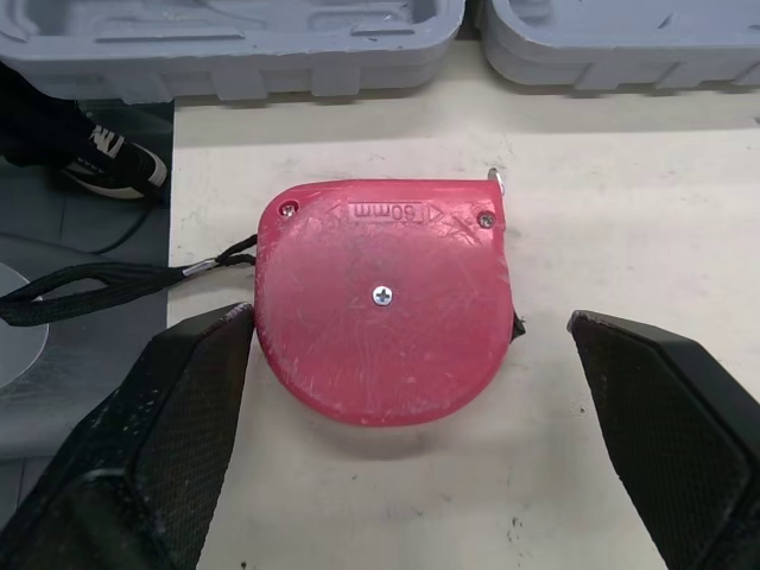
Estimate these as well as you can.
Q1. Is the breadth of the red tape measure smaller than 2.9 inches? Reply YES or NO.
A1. YES

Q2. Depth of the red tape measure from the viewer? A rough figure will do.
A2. Approximately 4 inches.

